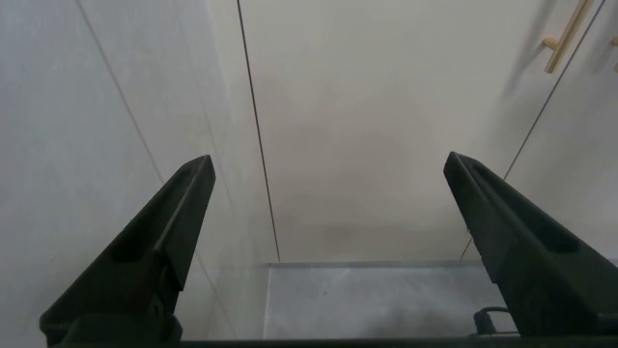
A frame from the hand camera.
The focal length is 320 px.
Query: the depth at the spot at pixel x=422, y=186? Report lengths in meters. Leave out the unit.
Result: 0.513
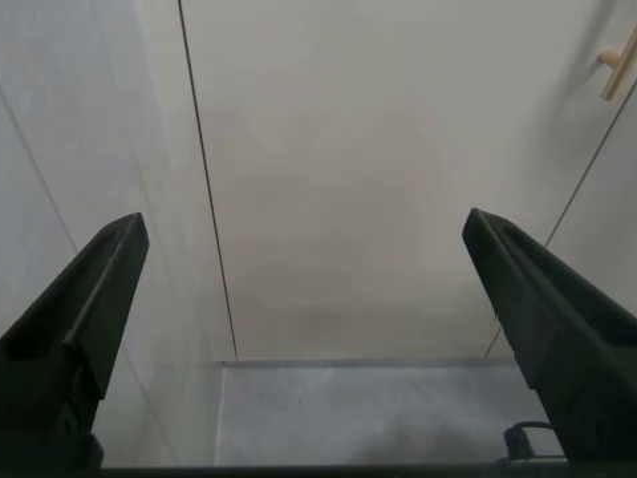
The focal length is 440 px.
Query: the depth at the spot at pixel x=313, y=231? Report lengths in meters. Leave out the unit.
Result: 0.483
